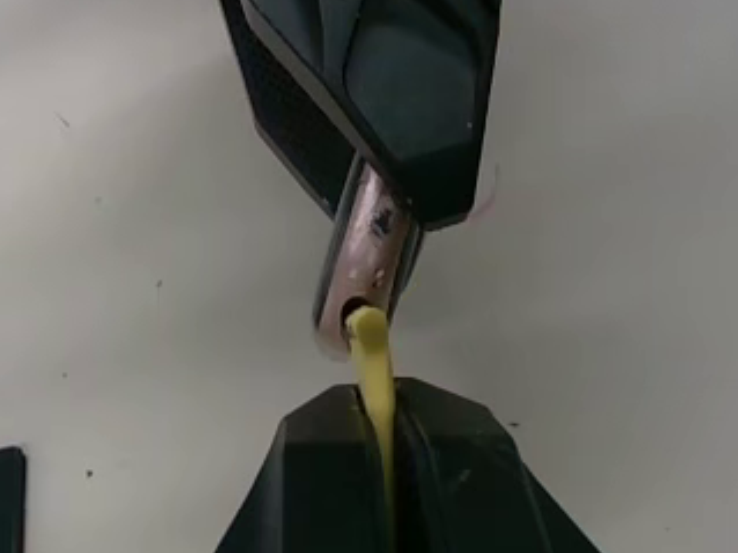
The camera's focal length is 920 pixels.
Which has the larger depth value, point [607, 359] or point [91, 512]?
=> Point [91, 512] is more distant.
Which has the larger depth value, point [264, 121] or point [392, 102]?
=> Point [264, 121] is more distant.
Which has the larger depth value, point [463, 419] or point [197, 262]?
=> Point [197, 262] is more distant.
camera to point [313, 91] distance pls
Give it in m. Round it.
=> Roughly 0.09 m.
